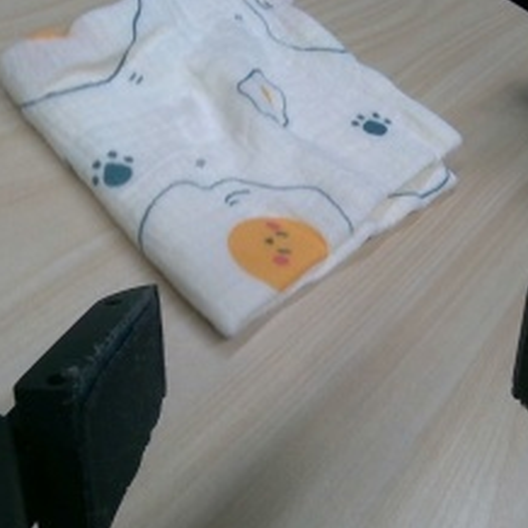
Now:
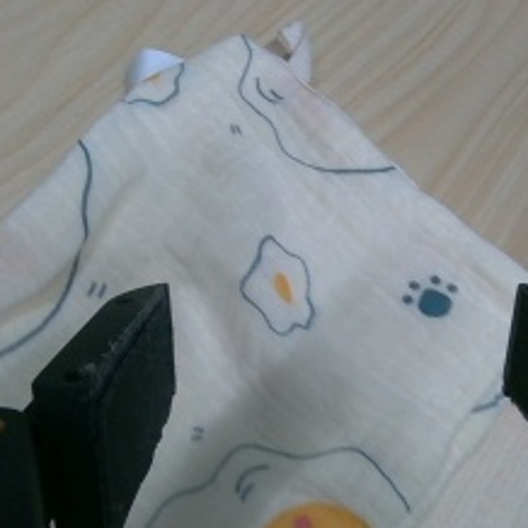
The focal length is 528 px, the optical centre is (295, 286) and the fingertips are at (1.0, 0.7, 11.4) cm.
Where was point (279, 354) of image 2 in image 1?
[263, 125]
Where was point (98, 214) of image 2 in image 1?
[143, 31]
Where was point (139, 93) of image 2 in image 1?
out of view
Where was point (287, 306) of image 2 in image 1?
[269, 104]
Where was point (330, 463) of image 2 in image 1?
[296, 193]
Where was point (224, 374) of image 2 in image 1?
[220, 140]
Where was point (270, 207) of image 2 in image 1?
[260, 58]
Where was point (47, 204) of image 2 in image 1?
[110, 13]
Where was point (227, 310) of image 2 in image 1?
[226, 104]
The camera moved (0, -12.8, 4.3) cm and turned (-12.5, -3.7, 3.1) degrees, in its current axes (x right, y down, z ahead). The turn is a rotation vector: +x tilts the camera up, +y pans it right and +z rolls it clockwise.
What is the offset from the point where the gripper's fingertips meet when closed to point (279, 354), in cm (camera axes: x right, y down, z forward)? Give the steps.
Match in image 1: (263, 125)
Lens distortion: small
With the camera's turn undone = (263, 125) rotated by (12.5, 3.7, -3.1) degrees = (283, -10)
Shift in y = -10 - 354 = -364 px
Pixels from centre = -10 - 286 = -296 px
Depth = (focal length * move down - pixels from centre * move ahead) / shift = (528 * (-12.8) - (-296) * 4.3) / (-364) = (-6758.4 - (-1272.8)) / (-364) = -5485.6 / (-364) = 15.1 cm
Right of the camera = (x - centre x) * depth / focal length = (279 - 295) * 15.1 / 528 = -0.5 cm
Down from the camera = (y - centre y) * depth / focal length = (354 - 286) * 15.1 / 528 = 1.9 cm
Offset = (right, down, depth) - fingertips = (-0.5, 1.9, 15.1) - (1.0, 0.7, 11.4) = (-1.5, 1.2, 3.7) cm
Between the fingers? no
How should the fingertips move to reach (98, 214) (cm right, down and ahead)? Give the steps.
Match in image 1: (143, 31)
Lens distortion: small
With the camera's turn undone = (143, 31) rotated by (12.5, 3.7, -3.1) degrees = (142, -114)
Shift in y = -114 - 214 = -328 px
Pixels from centre = -114 - 286 = -400 px
Depth = (focal length * move down - pixels from centre * move ahead) / shift = (528 * (-12.8) - (-400) * 4.3) / (-328) = (-6758.4 - (-1720)) / (-328) = -5038.4 / (-328) = 15.4 cm
Right of the camera = (x - centre x) * depth / focal length = (98 - 295) * 15.4 / 528 = -5.7 cm
Down from the camera = (y - centre y) * depth / focal length = (214 - 286) * 15.4 / 528 = -2.1 cm
Offset = (right, down, depth) - fingertips = (-5.7, -2.1, 15.4) - (1.0, 0.7, 11.4) = (-6.7, -2.8, 4.0) cm
Between the fingers? no
